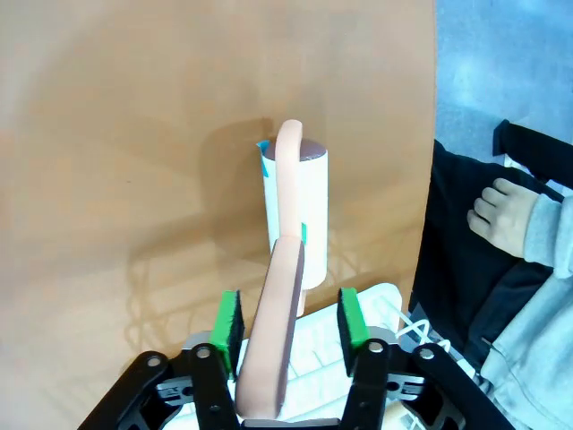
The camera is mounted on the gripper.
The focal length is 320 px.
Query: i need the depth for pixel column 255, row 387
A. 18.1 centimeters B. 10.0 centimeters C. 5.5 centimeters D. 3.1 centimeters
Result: B. 10.0 centimeters
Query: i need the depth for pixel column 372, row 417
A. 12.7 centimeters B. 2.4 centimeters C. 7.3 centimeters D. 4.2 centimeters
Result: C. 7.3 centimeters
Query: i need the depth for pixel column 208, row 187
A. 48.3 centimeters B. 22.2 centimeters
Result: B. 22.2 centimeters
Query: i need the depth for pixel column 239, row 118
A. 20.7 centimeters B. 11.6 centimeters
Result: A. 20.7 centimeters
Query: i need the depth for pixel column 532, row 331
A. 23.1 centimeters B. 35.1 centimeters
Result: B. 35.1 centimeters
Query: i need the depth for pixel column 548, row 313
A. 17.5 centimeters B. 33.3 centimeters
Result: B. 33.3 centimeters
